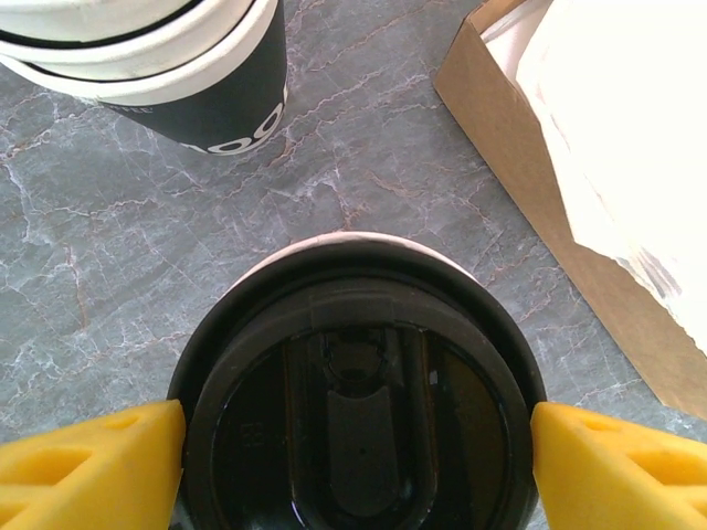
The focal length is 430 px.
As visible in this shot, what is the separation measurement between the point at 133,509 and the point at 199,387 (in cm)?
2.9

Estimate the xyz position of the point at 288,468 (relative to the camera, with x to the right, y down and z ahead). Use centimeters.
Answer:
(-1.4, 4.2, 8.7)

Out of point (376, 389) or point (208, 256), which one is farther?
point (208, 256)

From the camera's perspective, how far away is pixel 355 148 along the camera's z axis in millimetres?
219

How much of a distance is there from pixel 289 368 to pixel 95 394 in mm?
174

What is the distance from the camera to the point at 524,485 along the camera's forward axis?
8.9 centimetres

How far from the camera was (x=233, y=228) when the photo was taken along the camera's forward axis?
0.216 metres

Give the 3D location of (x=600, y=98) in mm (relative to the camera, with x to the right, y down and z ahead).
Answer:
(107, -72, 190)

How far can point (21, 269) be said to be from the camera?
0.211 meters

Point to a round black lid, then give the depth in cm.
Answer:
(359, 332), 9.0 cm

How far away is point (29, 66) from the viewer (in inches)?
4.11

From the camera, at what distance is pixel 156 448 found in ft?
0.262

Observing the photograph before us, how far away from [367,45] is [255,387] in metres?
0.191

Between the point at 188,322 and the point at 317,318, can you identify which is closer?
the point at 317,318

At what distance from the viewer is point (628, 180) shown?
19.4cm

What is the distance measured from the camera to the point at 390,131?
0.220 m

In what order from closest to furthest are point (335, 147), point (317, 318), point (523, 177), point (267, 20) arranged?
point (317, 318), point (267, 20), point (523, 177), point (335, 147)

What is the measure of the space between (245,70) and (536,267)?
0.167m
